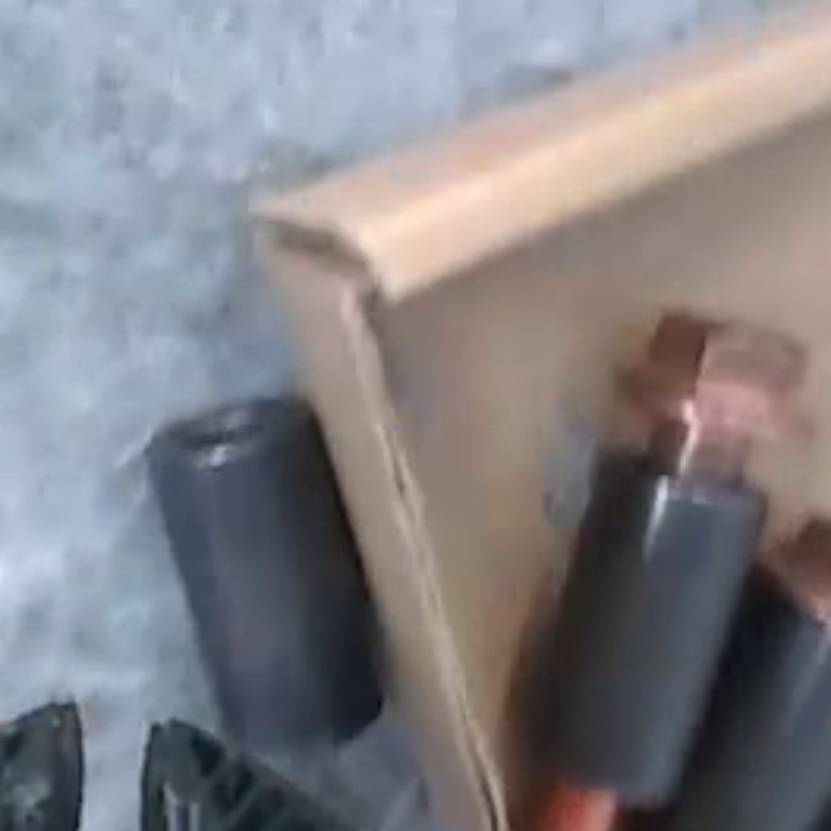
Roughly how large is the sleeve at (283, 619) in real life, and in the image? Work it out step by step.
Real span ≈ 3.5 cm
Edges: (221, 406), (321, 747)
Apparent span = √((321 − 221)² + (747 − 406)²) = 355 px
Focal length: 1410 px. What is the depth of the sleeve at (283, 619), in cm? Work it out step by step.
Distance from the camera = focal length × real span ÷ apparent span = 1410 × 3.5 ÷ 355 = 13.9 cm
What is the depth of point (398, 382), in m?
0.144
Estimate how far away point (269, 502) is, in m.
0.134
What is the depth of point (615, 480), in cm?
14.6
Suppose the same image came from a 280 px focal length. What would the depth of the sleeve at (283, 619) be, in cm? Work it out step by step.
Distance from the camera = focal length × real span ÷ apparent span = 280 × 3.5 ÷ 355 = 2.8 cm
